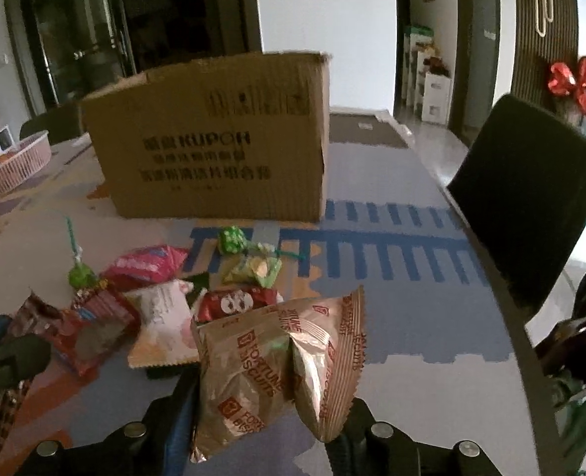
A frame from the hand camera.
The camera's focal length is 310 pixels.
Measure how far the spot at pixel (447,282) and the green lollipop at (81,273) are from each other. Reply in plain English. Straight-line distance, the spot at pixel (447,282) to the green lollipop at (81,273): 32.1 centimetres.
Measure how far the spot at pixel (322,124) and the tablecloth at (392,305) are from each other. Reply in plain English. Straight-line distance, the spot at pixel (322,124) to the tablecloth at (392,305): 15.1 centimetres.
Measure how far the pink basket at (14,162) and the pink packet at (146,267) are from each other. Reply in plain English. Straight-line distance, the pink basket at (14,162) to the pink packet at (146,267): 61.1 centimetres.
